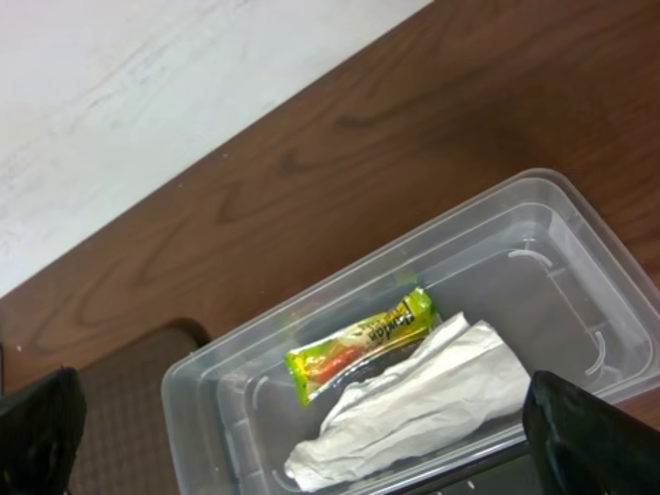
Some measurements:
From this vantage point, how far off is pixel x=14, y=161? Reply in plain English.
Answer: 0.446 meters, roughly.
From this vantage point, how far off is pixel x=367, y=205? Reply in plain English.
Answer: 0.431 meters, roughly.
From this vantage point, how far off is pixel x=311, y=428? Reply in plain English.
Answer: 0.381 meters, roughly.
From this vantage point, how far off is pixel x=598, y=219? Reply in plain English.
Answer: 0.336 meters, roughly.
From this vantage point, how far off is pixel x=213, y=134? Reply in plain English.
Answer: 0.517 meters, roughly.
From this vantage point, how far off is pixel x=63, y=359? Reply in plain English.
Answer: 0.537 meters, roughly.
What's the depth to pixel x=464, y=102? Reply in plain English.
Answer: About 0.423 meters from the camera.
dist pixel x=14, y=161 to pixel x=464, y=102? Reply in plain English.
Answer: Estimated: 0.460 meters.
